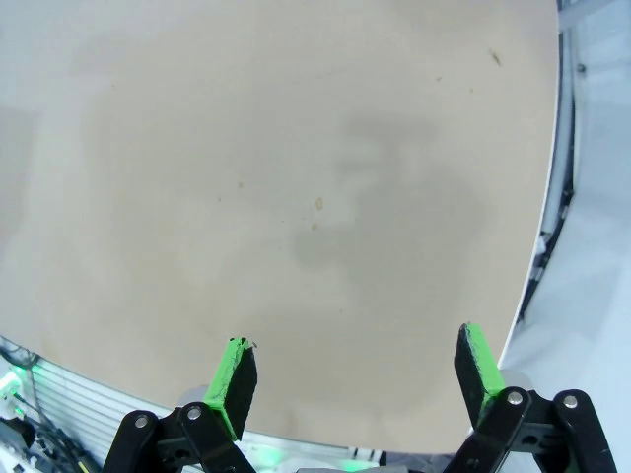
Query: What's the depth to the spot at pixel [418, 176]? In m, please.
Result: 0.328
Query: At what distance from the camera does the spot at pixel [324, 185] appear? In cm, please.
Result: 33.6
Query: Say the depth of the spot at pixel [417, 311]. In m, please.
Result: 0.364
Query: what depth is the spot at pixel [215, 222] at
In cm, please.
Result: 35.1
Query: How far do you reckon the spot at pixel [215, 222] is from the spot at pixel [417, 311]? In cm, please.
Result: 23.1
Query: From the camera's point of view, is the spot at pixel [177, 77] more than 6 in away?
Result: Yep
